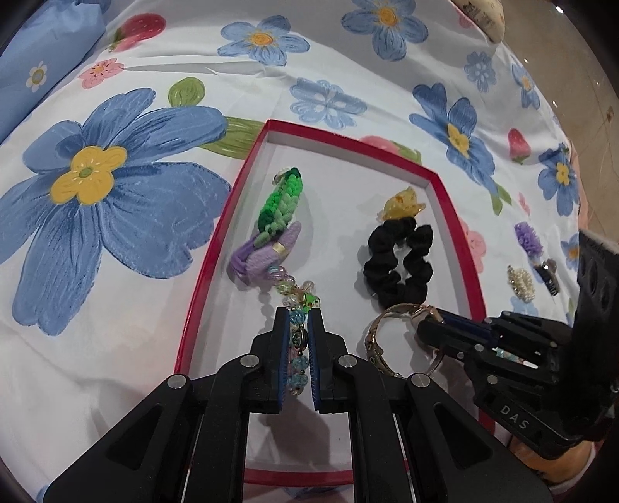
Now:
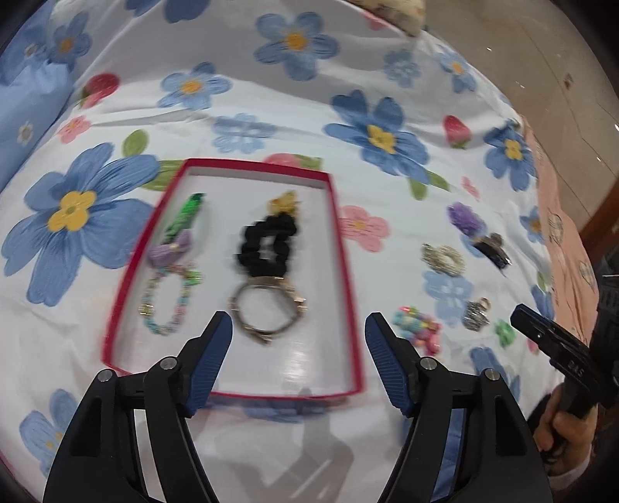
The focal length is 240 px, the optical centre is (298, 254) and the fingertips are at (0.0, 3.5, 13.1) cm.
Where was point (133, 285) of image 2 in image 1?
[205, 308]
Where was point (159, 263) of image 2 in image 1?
[257, 277]
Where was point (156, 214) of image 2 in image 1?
[236, 191]
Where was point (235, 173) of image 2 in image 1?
[331, 150]
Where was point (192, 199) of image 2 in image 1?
[295, 177]
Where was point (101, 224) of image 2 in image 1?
[135, 197]
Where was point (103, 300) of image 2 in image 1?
[143, 335]
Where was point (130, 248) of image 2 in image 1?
[189, 243]
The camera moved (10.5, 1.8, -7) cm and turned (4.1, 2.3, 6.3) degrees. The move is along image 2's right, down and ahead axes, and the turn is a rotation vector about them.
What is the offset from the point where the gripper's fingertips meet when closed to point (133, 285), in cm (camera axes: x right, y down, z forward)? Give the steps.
Match in image 1: (205, 308)
Lens distortion: too large to triangulate
Estimated depth ≈ 19.0 cm
Right of the camera ≈ -16.0 cm
Down from the camera ≈ 3.0 cm
From the fingertips = (right, down, depth) - fingertips = (-16.0, 3.0, 19.0) - (0.0, 3.5, 13.1) = (-16.0, -0.5, 5.9) cm
Between the fingers? no
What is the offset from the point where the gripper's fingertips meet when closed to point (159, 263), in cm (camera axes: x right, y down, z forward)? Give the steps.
Match in image 1: (257, 277)
Lens distortion: too large to triangulate
Estimated depth ≈ 21.2 cm
Right of the camera ≈ -14.0 cm
Down from the camera ≈ 0.9 cm
From the fingertips = (right, down, depth) - fingertips = (-14.0, 0.9, 21.2) - (0.0, 3.5, 13.1) = (-14.0, -2.6, 8.1) cm
Between the fingers? no
